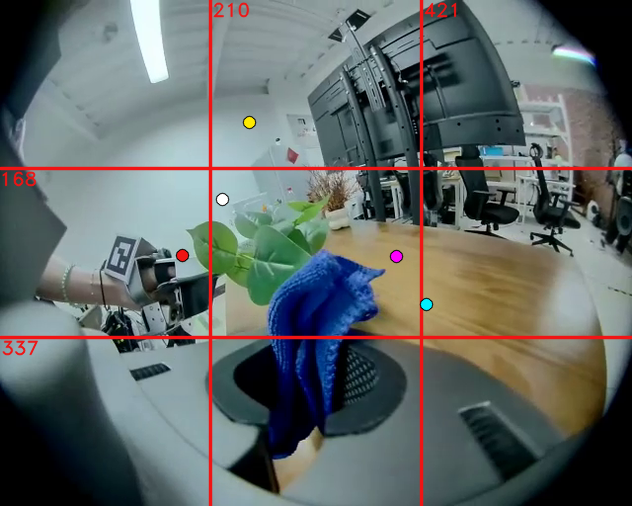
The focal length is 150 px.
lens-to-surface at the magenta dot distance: 32.8 centimeters
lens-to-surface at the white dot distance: 174.2 centimeters
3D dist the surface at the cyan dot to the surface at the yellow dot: 266.1 centimeters
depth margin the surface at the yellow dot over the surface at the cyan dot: 145.3 centimeters
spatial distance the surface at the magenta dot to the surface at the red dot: 230.6 centimeters
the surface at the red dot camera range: 160.0 centimeters
